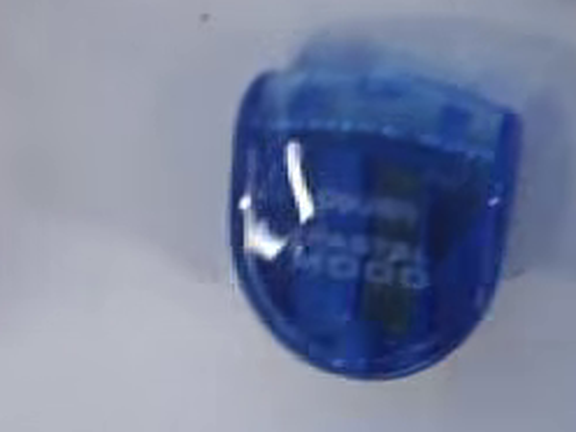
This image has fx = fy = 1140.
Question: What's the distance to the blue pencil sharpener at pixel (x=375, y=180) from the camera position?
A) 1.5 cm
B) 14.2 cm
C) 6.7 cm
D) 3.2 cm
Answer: B

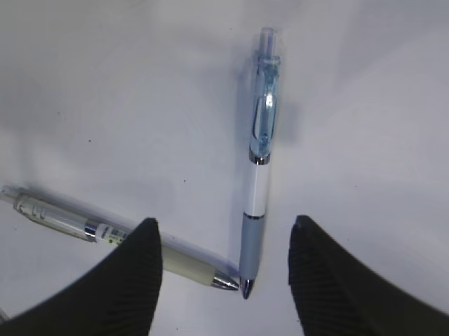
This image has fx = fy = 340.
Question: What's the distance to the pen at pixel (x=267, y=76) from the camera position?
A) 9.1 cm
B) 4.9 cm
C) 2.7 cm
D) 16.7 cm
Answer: D

